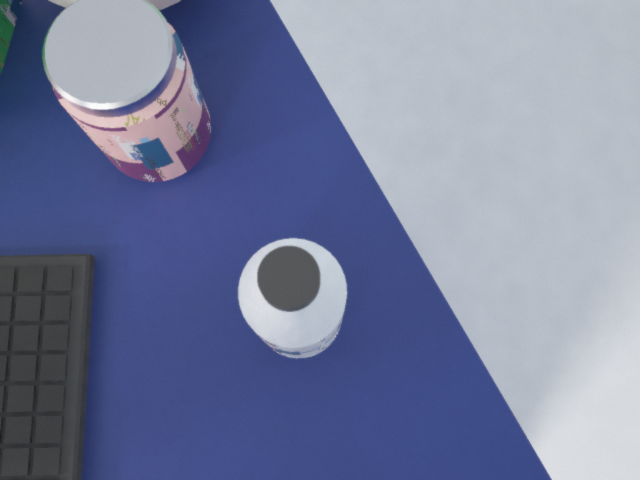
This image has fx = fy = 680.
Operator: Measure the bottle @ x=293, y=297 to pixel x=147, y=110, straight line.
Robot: 14.4 centimeters
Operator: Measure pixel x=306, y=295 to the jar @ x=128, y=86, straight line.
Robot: 15.2 centimeters
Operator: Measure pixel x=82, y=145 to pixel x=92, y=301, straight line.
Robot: 11.4 centimeters
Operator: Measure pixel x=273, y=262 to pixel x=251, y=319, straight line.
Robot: 4.6 centimeters
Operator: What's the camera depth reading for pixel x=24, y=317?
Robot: 43.8 centimeters
